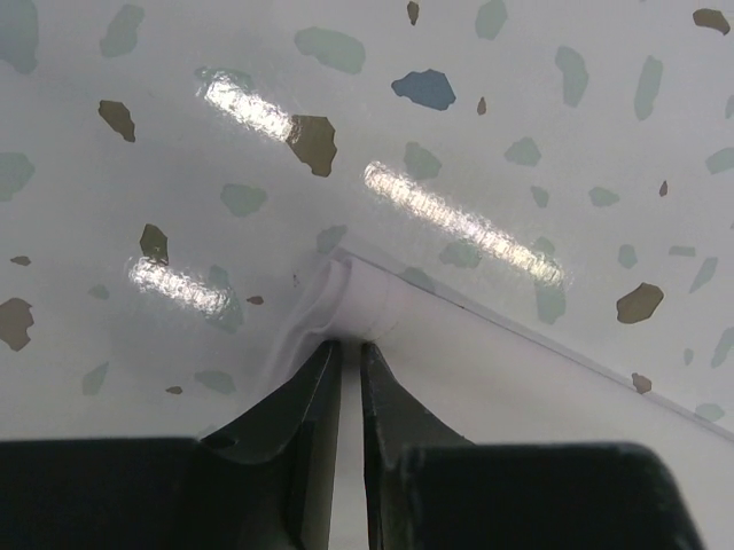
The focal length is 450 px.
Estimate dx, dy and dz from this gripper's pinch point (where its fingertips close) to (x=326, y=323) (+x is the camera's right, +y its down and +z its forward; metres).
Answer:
(-0.008, -0.009, 0.003)

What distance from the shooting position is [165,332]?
0.474 ft

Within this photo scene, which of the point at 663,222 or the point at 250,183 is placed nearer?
the point at 250,183

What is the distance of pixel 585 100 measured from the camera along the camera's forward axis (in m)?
0.144

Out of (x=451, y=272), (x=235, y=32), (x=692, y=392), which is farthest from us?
(x=692, y=392)

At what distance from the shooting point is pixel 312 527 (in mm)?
93

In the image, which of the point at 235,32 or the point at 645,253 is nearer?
the point at 235,32

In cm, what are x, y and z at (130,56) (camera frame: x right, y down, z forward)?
(-6.9, -6.3, 12.5)

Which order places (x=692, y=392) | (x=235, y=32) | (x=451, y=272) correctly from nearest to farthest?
(x=235, y=32)
(x=451, y=272)
(x=692, y=392)

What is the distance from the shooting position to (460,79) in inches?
5.41

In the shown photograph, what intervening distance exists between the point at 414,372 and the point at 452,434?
0.082 meters

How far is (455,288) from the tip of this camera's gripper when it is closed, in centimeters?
4.2

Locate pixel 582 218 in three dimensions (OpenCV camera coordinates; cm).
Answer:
(7.2, -2.1, 15.3)

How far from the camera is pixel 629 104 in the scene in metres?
0.146

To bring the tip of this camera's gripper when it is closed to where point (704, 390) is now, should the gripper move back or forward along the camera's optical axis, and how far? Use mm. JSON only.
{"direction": "forward", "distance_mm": 29}

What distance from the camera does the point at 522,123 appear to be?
14.3 centimetres

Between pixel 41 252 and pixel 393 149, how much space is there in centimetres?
11.2

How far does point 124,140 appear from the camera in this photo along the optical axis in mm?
130

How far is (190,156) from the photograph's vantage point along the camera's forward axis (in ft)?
0.436

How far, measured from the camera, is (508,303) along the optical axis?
0.516 feet

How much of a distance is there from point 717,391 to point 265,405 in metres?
0.183

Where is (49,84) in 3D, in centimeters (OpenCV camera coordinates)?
(-9.1, -5.5, 12.4)

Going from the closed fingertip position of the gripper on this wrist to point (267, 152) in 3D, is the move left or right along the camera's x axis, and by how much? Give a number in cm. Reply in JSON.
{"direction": "left", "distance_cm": 2.4}

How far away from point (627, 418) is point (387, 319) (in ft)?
0.354

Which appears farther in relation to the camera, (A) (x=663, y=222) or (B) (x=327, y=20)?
(A) (x=663, y=222)

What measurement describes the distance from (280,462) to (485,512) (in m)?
0.039

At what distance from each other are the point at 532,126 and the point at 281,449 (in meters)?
0.126
